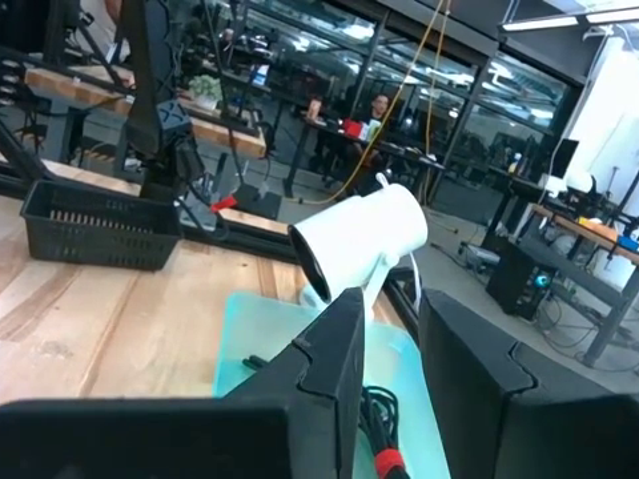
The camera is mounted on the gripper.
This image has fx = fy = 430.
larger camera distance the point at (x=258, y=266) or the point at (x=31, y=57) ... The point at (x=31, y=57)
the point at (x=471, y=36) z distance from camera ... 4.47 meters
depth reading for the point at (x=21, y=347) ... 0.36 meters
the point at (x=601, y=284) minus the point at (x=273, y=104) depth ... -1.41 meters
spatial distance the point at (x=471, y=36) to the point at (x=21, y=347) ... 5.05 meters
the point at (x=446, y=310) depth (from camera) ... 0.09 meters
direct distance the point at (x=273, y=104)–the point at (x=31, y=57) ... 2.88 meters
